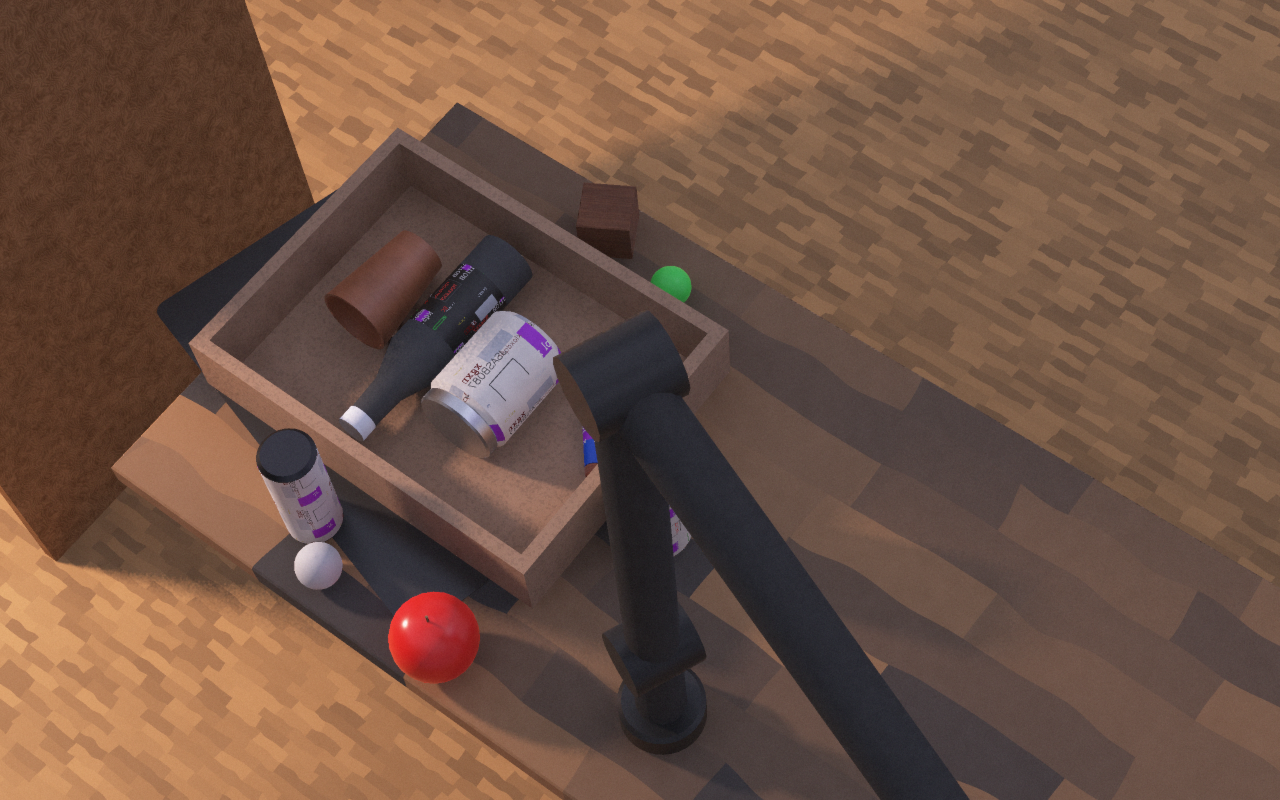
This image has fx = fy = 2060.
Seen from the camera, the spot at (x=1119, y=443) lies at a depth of 2.57 m.
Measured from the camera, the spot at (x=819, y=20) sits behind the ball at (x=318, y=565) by 1.09 m.
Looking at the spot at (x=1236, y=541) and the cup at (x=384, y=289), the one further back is the spot at (x=1236, y=541).
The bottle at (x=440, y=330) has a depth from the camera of 1.91 m.
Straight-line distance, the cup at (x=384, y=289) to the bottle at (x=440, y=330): 0.07 m.
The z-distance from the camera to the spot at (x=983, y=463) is 1.88 m.
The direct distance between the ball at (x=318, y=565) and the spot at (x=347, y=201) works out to 0.37 m.
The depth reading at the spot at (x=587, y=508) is 1.82 m.
